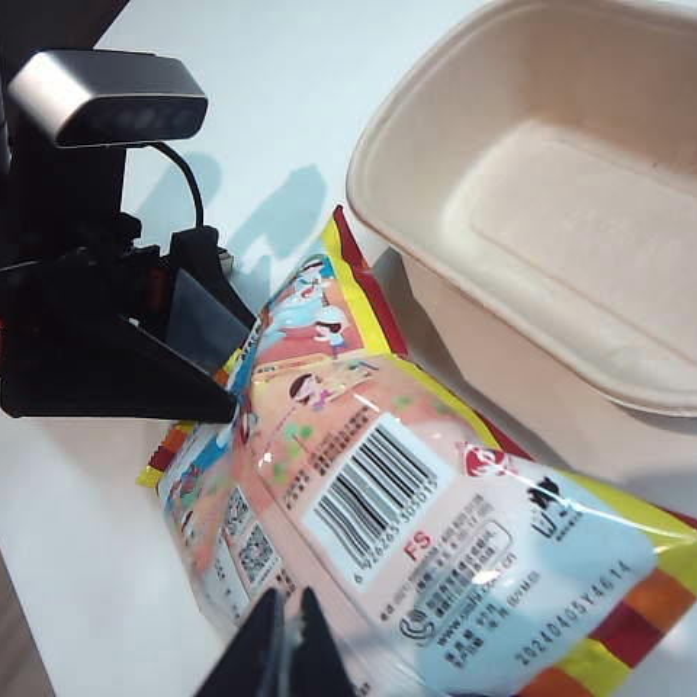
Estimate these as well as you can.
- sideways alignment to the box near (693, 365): 10.9 cm right.
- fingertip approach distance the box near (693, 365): 10.8 cm.
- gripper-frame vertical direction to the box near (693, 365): Down.
